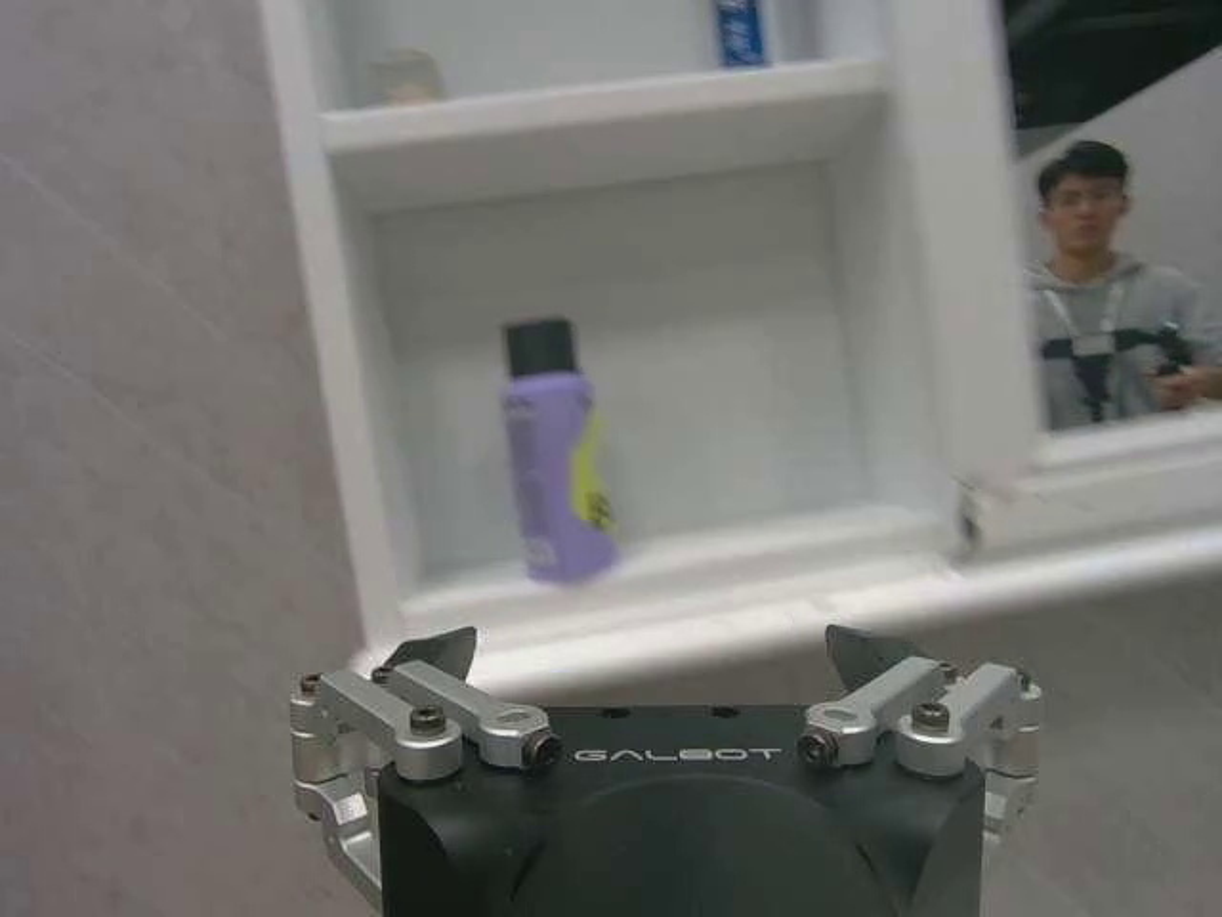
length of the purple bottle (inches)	5.0
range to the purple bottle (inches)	14.2
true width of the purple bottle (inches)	1.7
